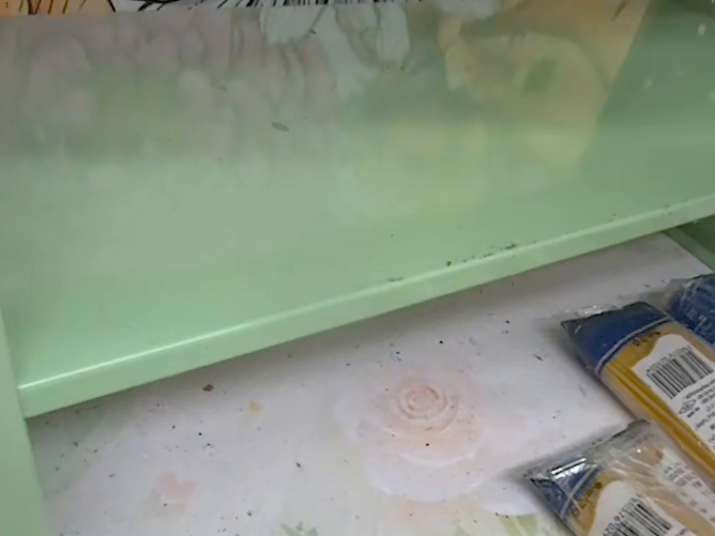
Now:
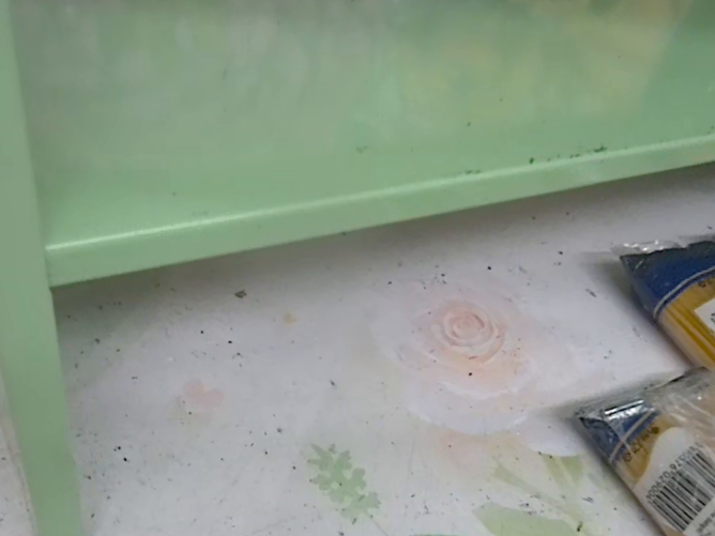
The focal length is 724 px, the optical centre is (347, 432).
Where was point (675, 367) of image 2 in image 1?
[619, 421]
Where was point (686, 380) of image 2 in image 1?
[627, 434]
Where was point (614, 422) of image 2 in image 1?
[561, 480]
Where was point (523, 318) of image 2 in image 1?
[475, 387]
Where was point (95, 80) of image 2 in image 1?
[58, 231]
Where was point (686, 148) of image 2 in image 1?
[591, 236]
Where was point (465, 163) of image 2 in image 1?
[388, 273]
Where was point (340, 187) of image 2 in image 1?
[277, 307]
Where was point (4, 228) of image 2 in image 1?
out of view
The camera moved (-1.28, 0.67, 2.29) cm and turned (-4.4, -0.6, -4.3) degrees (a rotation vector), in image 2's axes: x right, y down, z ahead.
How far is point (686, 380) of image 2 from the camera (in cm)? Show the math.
Match in image 1: (627, 434)
Lens distortion: small
Corrected for the turn = (627, 434) rotated by (4.4, 0.6, 4.3) degrees = (637, 400)
Parallax in x = 637 - 686 = -49 px
Pixels from centre = 637 - 347 = 290 px
Depth = (focal length × move right - pixels from centre × move ahead) / parallax = (724 × (-1.28) - 290 × 2.29) / (-49) = (-926.72 - 664.1) / (-49) = -1590.82 / (-49) = 32.5 cm
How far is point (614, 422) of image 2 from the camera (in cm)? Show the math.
Match in image 1: (561, 480)
Lens distortion: small
Corrected for the turn = (561, 480) rotated by (4.4, 0.6, 4.3) degrees = (566, 441)
Parallax in x = 566 - 614 = -48 px
Pixels from centre = 566 - 347 = 219 px
Depth = (focal length × move right - pixels from centre × move ahead) / parallax = (724 × (-1.28) - 219 × 2.29) / (-48) = (-926.72 - 501.51) / (-48) = -1428.23 / (-48) = 29.8 cm
